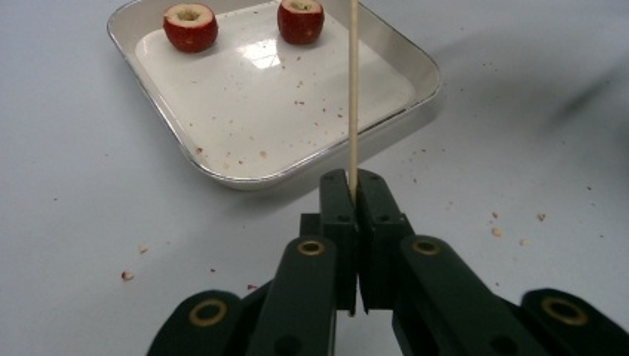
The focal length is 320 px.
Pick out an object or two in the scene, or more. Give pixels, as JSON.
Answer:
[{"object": "upright wooden skewer", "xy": [352, 89]}]

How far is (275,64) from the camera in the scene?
195 millimetres

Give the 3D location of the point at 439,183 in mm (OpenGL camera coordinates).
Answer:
(64, -3, -164)

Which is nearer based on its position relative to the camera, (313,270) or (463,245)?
(313,270)

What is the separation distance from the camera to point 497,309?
0.169 feet

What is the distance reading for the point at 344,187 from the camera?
9.2 centimetres

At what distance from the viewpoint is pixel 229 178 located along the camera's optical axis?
0.128 meters

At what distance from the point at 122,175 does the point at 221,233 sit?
0.054 metres

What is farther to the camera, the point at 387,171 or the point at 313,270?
the point at 387,171

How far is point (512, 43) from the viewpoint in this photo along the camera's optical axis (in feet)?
0.823

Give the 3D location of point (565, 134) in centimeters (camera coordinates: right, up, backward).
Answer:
(15.5, 2.7, -19.8)

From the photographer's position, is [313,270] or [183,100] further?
[183,100]

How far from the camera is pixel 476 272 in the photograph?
139mm

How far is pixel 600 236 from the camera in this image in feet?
0.515

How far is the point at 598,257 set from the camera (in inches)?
5.93

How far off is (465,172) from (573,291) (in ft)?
0.227

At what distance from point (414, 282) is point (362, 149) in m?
0.115

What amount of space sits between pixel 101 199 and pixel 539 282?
0.193m
